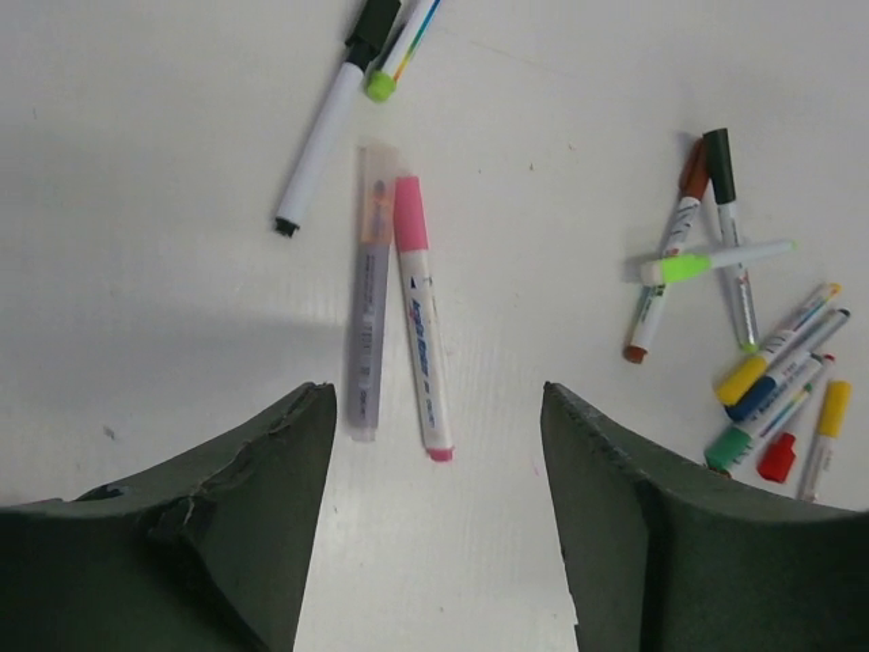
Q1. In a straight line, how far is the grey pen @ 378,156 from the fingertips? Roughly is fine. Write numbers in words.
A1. Eleven centimetres.

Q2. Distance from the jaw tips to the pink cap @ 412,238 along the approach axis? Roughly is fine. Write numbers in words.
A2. Nine centimetres.

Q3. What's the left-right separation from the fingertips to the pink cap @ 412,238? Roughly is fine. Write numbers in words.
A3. Left by one centimetre.

